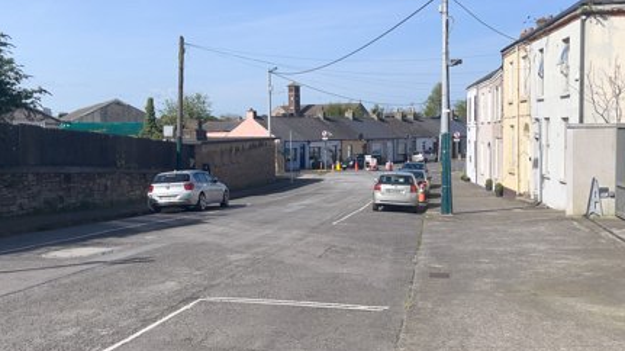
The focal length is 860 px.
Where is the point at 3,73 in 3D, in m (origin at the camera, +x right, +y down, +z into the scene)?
(-8.90, -2.95, 25.09)

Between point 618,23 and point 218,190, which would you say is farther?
point 218,190

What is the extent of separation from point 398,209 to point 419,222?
19.3 ft

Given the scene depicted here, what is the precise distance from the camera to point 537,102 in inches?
1222

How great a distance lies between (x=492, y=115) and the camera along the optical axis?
149 ft

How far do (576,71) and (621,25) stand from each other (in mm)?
1787

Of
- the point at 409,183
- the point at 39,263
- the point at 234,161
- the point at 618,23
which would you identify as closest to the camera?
the point at 39,263

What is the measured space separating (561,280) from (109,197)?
23.2 meters

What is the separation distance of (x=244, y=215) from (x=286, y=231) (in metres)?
6.17

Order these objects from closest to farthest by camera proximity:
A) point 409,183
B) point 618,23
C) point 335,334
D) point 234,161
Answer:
point 335,334 → point 618,23 → point 409,183 → point 234,161

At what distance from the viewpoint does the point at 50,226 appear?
2385 centimetres

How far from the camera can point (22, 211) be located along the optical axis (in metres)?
26.7

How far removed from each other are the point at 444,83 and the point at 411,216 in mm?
4550

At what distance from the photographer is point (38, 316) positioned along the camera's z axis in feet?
33.0

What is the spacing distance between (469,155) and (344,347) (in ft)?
165

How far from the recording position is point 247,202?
37.9 meters

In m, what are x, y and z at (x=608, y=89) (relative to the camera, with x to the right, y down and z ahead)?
(8.55, -2.49, 24.48)

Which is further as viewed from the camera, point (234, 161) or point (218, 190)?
point (234, 161)

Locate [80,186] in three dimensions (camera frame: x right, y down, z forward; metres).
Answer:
(-8.23, 0.39, 30.76)

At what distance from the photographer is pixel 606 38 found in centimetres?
2442

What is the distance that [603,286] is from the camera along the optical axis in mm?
12585

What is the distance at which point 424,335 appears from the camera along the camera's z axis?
9398 millimetres

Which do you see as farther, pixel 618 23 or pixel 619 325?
pixel 618 23
